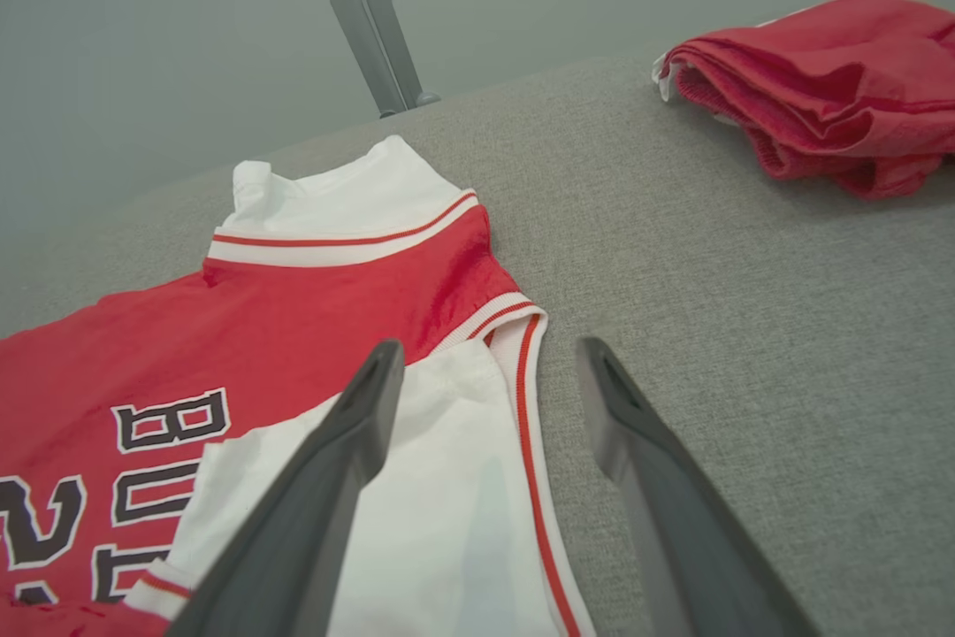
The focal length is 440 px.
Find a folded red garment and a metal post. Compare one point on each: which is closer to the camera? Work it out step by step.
Folded red garment: at (863, 97), depth ≈ 14.9 cm
Metal post: at (377, 53), depth ≈ 55.7 cm
Depths: 14.9 < 55.7
Closer: folded red garment
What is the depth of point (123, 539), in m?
0.169
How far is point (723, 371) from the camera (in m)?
0.157
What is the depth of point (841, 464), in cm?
13.3
